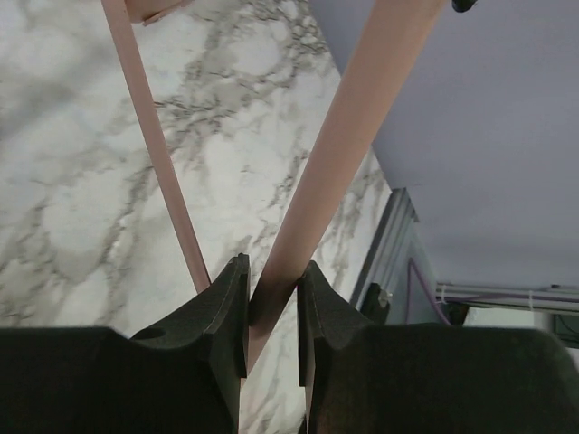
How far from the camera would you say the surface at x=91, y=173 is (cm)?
around 24.3 centimeters
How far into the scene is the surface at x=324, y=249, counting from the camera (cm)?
around 46.4 centimeters
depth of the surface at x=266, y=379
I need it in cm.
around 36.9 centimeters
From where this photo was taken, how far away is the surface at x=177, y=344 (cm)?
around 6.2 centimeters
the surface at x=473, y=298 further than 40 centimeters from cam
yes
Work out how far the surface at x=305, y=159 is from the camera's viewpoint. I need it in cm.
around 43.9 centimeters
